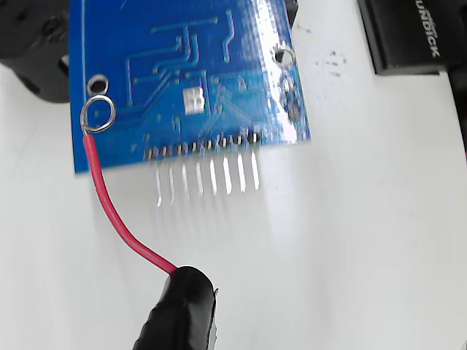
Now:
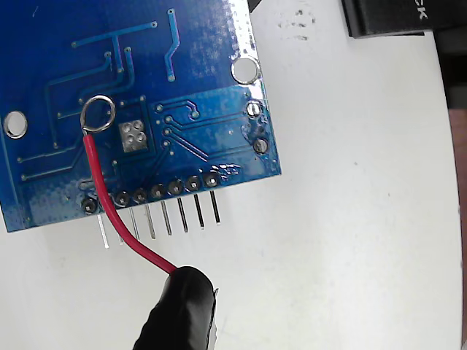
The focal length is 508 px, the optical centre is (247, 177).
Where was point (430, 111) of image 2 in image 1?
[447, 140]
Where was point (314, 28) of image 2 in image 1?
[345, 67]
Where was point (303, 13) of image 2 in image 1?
[336, 54]
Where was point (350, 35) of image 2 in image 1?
[375, 73]
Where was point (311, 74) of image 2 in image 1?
[343, 104]
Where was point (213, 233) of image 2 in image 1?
[254, 238]
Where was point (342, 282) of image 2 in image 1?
[370, 291]
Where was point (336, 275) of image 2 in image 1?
[365, 284]
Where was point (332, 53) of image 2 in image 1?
[360, 88]
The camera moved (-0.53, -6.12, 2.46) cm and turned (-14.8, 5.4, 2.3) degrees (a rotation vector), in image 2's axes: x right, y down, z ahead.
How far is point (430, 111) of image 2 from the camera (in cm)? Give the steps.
In image 1: (447, 140)
Lens distortion: too large to triangulate
Depth by eye: about 23.7 cm
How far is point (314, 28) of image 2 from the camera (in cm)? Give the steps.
In image 1: (345, 67)
Lens distortion: too large to triangulate
Depth by eye: about 22.6 cm
